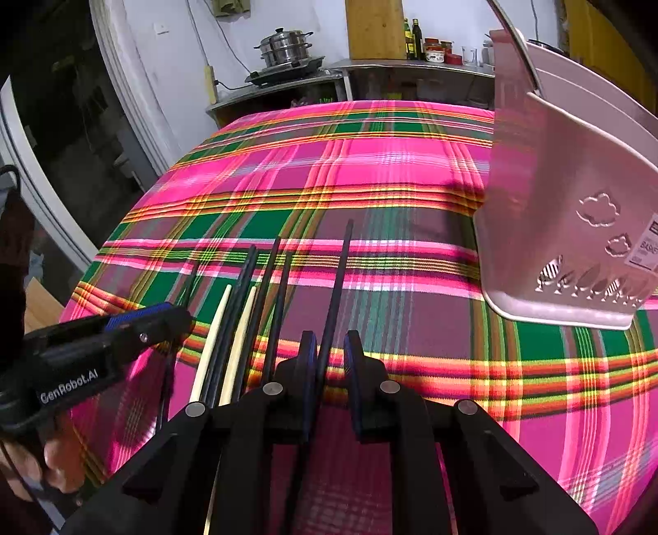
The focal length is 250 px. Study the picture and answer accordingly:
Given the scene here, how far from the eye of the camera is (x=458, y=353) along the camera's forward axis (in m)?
0.111

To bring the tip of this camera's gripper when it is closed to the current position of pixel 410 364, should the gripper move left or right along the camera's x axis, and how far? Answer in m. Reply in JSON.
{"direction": "right", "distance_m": 0.039}

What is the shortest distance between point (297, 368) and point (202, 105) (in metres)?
1.436

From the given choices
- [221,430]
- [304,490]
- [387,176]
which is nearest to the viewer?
[221,430]

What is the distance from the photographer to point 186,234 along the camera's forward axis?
223 millimetres

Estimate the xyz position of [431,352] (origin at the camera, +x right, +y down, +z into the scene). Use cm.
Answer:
(5.2, 3.8, 11.5)

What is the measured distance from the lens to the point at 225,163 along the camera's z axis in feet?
1.025

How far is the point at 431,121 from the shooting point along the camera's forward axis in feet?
0.971

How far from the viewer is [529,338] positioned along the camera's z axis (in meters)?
0.103

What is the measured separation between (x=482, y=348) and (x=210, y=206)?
0.270 meters

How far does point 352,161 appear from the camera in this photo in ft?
0.782

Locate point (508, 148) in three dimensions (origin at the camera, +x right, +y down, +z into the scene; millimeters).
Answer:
(94, -66, 94)

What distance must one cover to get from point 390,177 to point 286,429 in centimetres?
20.9

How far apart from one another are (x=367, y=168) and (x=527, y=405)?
0.742 ft

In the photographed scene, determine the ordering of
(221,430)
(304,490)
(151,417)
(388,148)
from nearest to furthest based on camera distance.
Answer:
(221,430) < (304,490) < (151,417) < (388,148)

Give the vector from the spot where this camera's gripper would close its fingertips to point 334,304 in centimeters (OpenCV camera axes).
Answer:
(0.3, -2.1, 1.4)

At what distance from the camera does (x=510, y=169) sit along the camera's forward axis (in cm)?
9.4

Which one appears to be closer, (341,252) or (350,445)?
(350,445)

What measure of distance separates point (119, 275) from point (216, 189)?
15.2 cm

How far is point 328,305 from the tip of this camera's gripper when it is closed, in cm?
2.4

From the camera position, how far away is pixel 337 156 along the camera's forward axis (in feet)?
0.826

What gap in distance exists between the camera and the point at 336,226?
7.22 inches

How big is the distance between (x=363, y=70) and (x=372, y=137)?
114.7 cm

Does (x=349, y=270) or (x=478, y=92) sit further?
(x=478, y=92)

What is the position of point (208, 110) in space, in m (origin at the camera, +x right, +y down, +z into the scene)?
(-0.633, -0.881, 1.021)

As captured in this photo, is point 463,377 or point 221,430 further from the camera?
point 463,377

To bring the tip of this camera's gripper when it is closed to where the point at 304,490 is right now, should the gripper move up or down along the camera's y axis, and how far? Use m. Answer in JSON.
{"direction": "down", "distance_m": 0.061}
